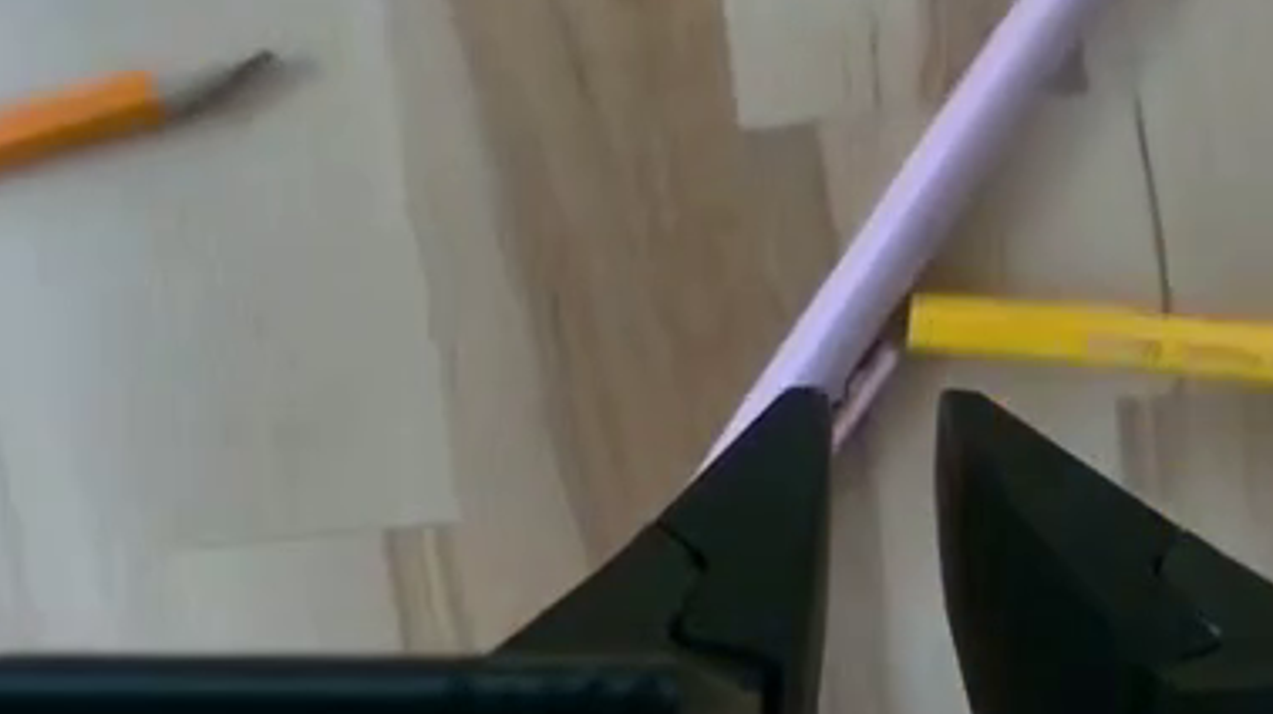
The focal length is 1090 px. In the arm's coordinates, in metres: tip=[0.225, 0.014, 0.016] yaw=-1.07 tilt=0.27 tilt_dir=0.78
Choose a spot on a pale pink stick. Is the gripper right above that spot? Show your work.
Pale pink stick: pixel (914, 213)
Spot straight below the gripper: (897, 380)
Offset right in the image ≈ 0.003 m
Offset up in the image ≈ 0.021 m
Image right, in the arm's axes = (cos(yaw), sin(yaw)) = (cos(-1.07), sin(-1.07)) = (0.480, -0.877)
Image up, in the arm's axes = (-sin(yaw), cos(yaw)) = (0.877, 0.480)
Move = offset right × image right + offset up × image up = 0.003 × (0.480, -0.877) + 0.021 × (0.877, 0.480) = (0.020, 0.007) m
Goal = tip + move = (0.225, 0.014) + (0.020, 0.007) = (0.245, 0.021) m
Distance to move = √(0.020² + 0.007²) = 0.021 m
Lined up (within 0.02 m)? 0.021 ≥ 0.02, so no
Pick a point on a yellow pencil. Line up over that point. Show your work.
Yellow pencil: pixel (1102, 335)
Spot straight below the gripper: (897, 380)
Offset right in the image ≈ 0.026 m
Offset up in the image ≈ 0.006 m
Image right, in the arm's axes = (cos(yaw), sin(yaw)) = (cos(-1.07), sin(-1.07)) = (0.480, -0.877)
Image up, in the arm's axes = (-sin(yaw), cos(yaw)) = (0.877, 0.480)
Move = offset right × image right + offset up × image up = 0.026 × (0.480, -0.877) + 0.006 × (0.877, 0.480) = (0.018, -0.020) m
Goal = tip + move = (0.225, 0.014) + (0.018, -0.020) = (0.243, -0.006) m
Distance to move = √(0.018² + (-0.020)²) = 0.027 m
Lined up before moving (within 0.02 m)? 0.027 ≥ 0.02, so no
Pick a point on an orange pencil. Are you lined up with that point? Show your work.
Orange pencil: pixel (92, 112)
Spot straight below the gripper: (897, 380)
Offset right in the image ≈ -0.107 m
Offset up in the image ≈ 0.034 m
Image right, in the arm's axes = (cos(yaw), sin(yaw)) = (cos(-1.07), sin(-1.07)) = (0.480, -0.877)
Image up, in the arm's axes = (-sin(yaw), cos(yaw)) = (0.877, 0.480)
Move = offset right × image right + offset up × image up = -0.107 × (0.480, -0.877) + 0.034 × (0.877, 0.480) = (-0.022, 0.110) m
Goal = tip + move = (0.225, 0.014) + (-0.022, 0.110) = (0.203, 0.124) m
Distance to move = √((-0.022)² + 0.110²) = 0.112 m
Lined up (within 0.02 m)? 0.112 ≥ 0.02, so no
